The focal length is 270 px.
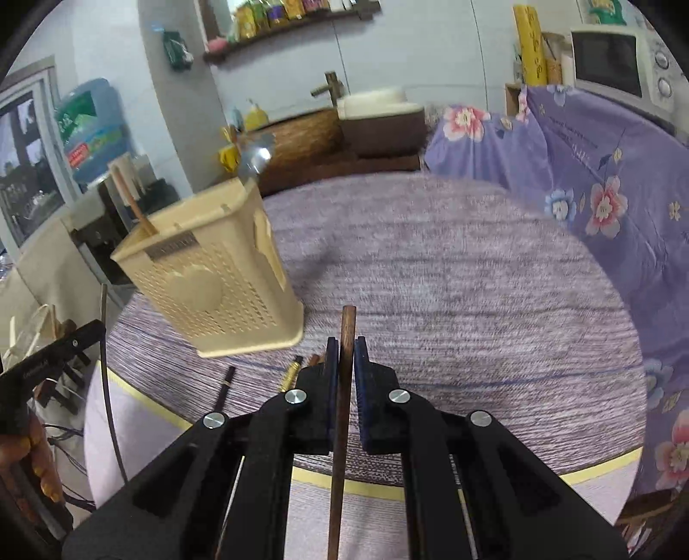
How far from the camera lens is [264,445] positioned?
0.052 meters

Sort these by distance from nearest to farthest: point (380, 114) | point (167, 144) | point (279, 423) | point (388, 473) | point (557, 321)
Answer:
point (279, 423) → point (388, 473) → point (557, 321) → point (380, 114) → point (167, 144)

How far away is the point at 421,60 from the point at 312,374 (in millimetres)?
1188

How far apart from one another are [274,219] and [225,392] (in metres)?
0.344

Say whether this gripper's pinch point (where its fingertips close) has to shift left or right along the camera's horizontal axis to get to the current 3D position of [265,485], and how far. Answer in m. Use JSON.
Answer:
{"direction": "left", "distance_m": 0.018}

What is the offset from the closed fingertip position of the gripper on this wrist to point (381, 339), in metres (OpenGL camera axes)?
(0.033, -0.021, -0.115)

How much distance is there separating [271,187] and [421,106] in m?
0.491

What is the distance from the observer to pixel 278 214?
499 mm

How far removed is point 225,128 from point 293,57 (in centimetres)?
44.7

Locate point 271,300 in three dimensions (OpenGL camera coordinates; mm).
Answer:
(-63, -19, -219)

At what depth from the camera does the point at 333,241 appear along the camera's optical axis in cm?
38.4

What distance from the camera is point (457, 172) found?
0.607 m

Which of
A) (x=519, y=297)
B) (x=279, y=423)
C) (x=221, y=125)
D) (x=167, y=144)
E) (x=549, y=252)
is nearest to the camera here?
(x=279, y=423)

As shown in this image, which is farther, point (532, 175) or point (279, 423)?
point (532, 175)

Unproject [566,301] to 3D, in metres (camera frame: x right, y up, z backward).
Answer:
(0.235, -0.025, -0.208)

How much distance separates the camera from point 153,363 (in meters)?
0.271

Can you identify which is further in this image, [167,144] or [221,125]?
[221,125]

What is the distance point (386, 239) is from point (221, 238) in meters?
0.239

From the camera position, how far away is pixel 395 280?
0.298 m

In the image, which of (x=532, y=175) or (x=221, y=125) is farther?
(x=221, y=125)

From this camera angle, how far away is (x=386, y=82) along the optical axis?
86.6cm

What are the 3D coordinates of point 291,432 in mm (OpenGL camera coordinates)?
(-15, -42, -62)

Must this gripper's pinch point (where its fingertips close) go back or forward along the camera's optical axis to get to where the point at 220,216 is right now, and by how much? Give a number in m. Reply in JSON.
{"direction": "forward", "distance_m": 0.028}

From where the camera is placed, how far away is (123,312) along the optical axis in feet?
1.233

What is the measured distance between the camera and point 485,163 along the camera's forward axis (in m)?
0.574

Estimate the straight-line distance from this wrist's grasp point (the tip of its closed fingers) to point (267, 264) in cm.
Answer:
11.1
